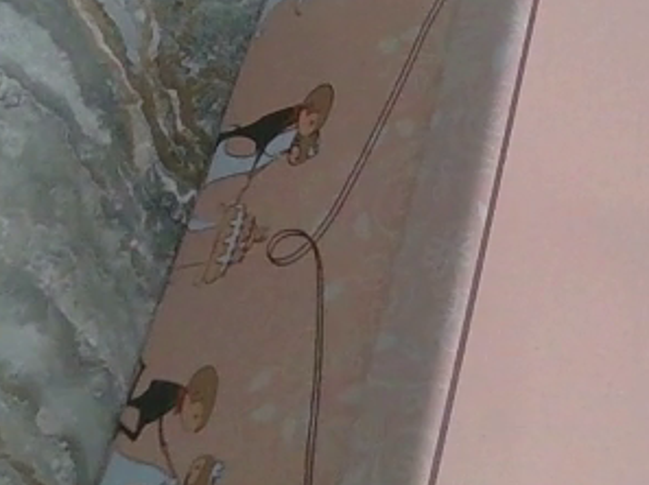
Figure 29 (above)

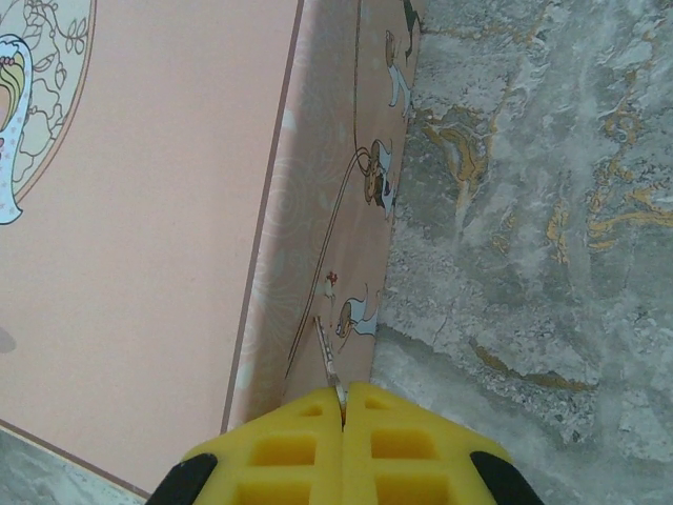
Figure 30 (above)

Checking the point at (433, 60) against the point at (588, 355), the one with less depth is the point at (588, 355).
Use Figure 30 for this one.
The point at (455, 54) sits 15.9 centimetres from the camera.
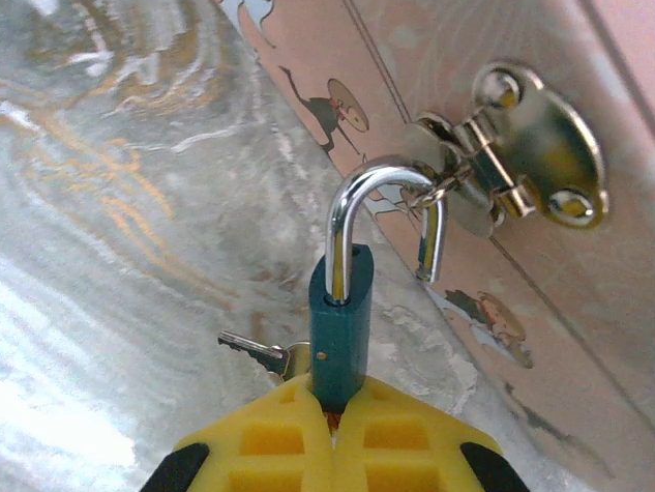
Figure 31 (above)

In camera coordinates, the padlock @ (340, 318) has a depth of 7.0 centimetres.
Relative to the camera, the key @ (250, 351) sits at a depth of 11.3 centimetres.
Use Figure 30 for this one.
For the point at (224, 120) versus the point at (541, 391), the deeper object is the point at (541, 391).
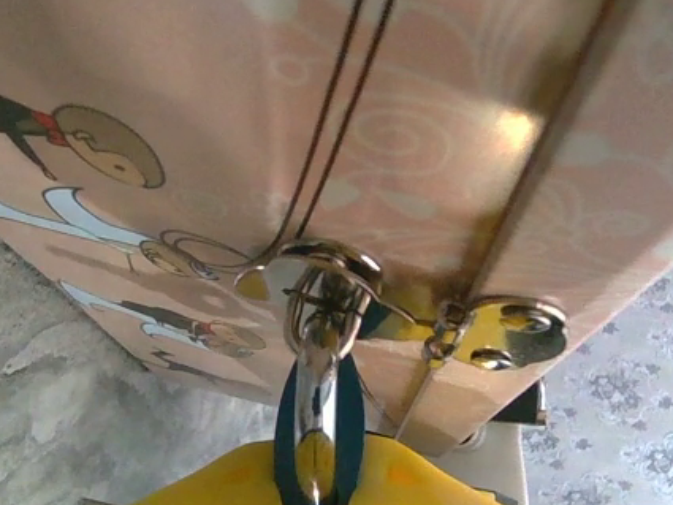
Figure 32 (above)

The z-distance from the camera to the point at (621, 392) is 61.0 centimetres.
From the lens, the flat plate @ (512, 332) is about 8.0 centimetres away.
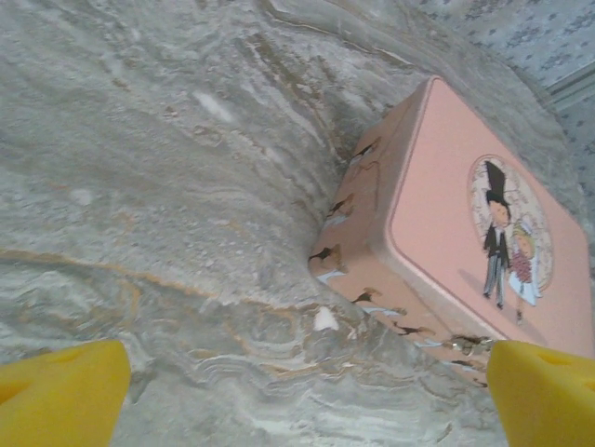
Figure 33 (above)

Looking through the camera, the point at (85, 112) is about 22.1 centimetres away.
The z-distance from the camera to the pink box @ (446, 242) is 23.7 centimetres.
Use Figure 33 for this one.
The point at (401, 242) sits 21.3 centimetres from the camera.
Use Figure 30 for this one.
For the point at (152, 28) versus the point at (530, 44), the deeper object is the point at (530, 44).
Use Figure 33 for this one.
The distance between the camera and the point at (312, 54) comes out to 35.2 centimetres.
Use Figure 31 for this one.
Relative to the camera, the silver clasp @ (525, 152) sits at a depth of 5.6 centimetres.
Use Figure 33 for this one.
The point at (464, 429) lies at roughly 31.6 centimetres from the camera.
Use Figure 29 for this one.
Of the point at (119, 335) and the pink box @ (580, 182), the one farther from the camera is the point at (119, 335).
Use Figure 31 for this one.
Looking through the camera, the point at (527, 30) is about 4.6 centimetres away.
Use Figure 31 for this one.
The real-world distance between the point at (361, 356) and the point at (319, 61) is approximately 6.2 centimetres.
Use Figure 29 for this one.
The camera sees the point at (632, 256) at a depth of 15.9 centimetres.
